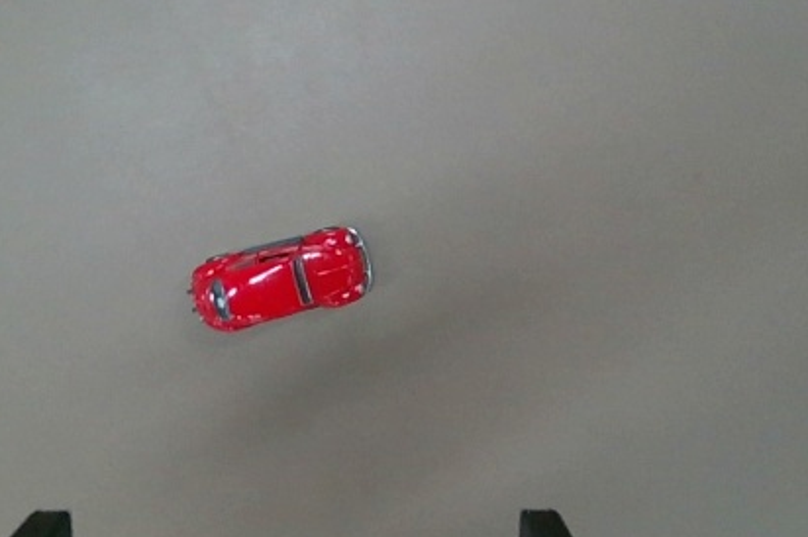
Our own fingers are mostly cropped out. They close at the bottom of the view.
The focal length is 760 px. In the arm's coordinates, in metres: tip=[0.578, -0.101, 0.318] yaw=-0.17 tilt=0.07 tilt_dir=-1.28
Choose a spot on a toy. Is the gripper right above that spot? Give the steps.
Toy: at (279, 281)
Spot straight below the gripper: (313, 271)
Error right in the image ≈ -0.021 m
Error up in the image ≈ -0.005 m
Image right, in the arm's axes = (cos(yaw), sin(yaw)) = (cos(-0.17), sin(-0.17)) = (0.986, -0.169)
Image up, in the arm's axes = (-sin(yaw), cos(yaw)) = (0.169, 0.986)
Move = error right × image right + error up × image up = -0.021 × (0.986, -0.169) + (-0.005) × (0.169, 0.986) = (-0.022, -0.001) m
Target = tip + move = (0.578, -0.101) + (-0.022, -0.001) = (0.556, -0.102) m
Distance to move = √((-0.022)² + (-0.001)²) = 0.022 m
Lined up (within 0.02 m)? 0.022 ≥ 0.02, so no
